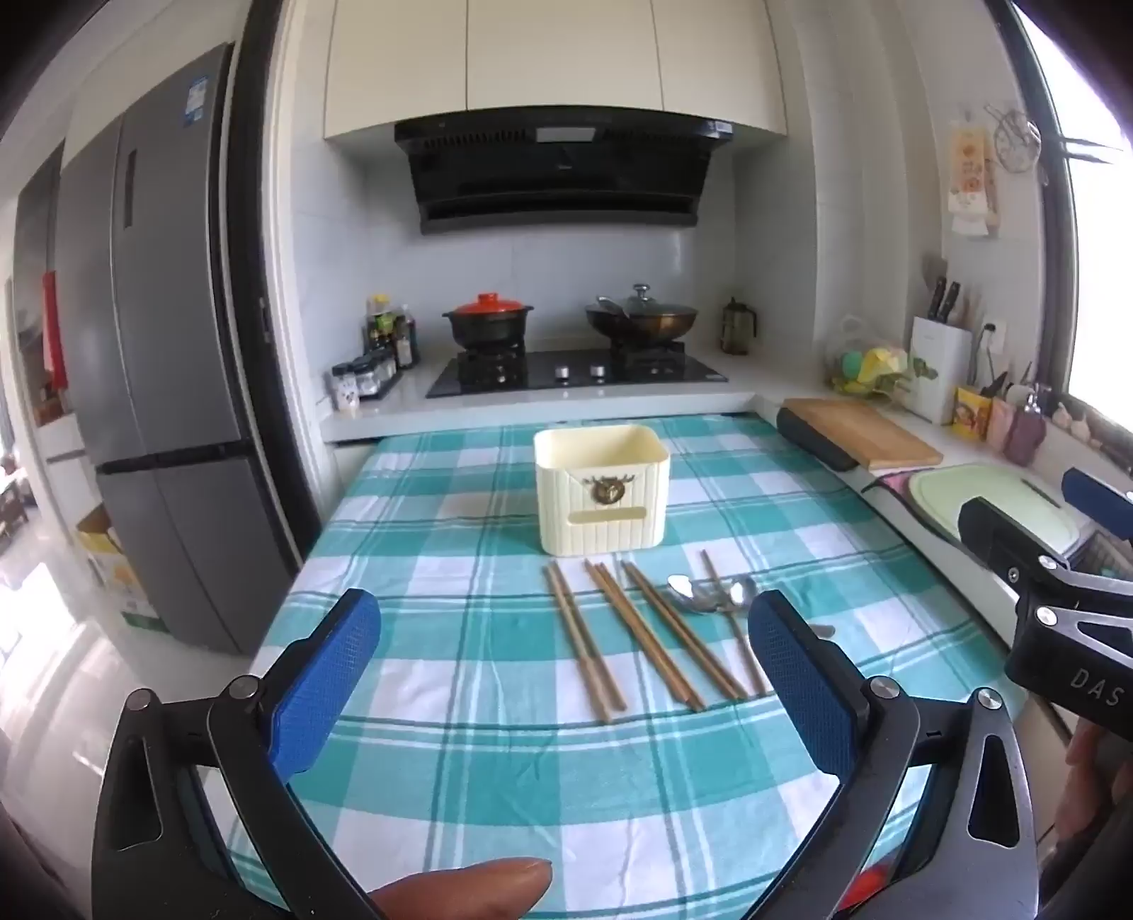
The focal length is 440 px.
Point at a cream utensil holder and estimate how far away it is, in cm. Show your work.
Location: (600, 477)
Opposite edges: (536, 493), (668, 486)
Size in the image = √((668 − 536)² + (493 − 486)²) = 132 px
Actual size ≈ 15.8 cm
Depth = focal length × actual size / size in the image = 440 × 15.8 / 132 = 52.7 cm
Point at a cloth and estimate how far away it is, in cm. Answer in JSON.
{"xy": [466, 749], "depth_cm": 30.8}
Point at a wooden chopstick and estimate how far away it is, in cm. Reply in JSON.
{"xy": [611, 688], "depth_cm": 36.5}
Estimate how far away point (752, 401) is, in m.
0.966
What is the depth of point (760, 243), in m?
1.171
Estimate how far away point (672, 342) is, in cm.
114.6
